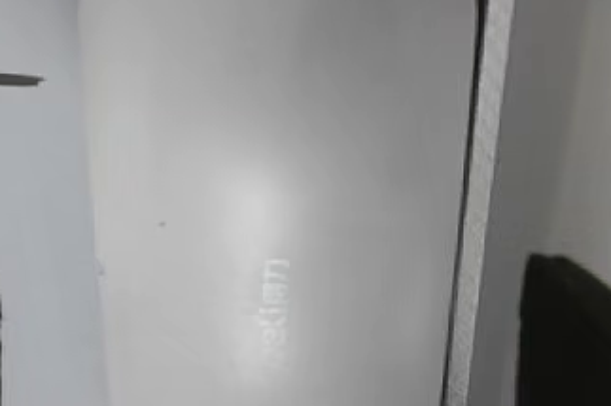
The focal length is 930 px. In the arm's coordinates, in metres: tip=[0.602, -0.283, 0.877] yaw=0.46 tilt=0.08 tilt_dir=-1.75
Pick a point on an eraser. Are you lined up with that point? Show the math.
Eraser: at (269, 221)
Where the gripper would land: (260, 195)
Gap right in the picture ≈ 0.002 m
Gap up in the picture ≈ -0.005 m
Picture right, in the arm's axes = (cos(yaw), sin(yaw)) = (cos(0.46), sin(0.46)) = (0.896, 0.444)
Picture up, in the arm's axes = (-sin(yaw), cos(yaw)) = (-0.444, 0.896)
Move = gap right * picture right + gap up * picture up = 0.002 * (0.896, 0.444) + (-0.005) * (-0.444, 0.896) = (0.004, -0.004) m
Target = tip + move = (0.602, -0.283) + (0.004, -0.004) = (0.606, -0.287) m
Length of the move = sqrt(0.004^2 + (-0.004)^2) = 0.006 m
Lined up (within 0.02 m)? 0.006 < 0.02, so yes
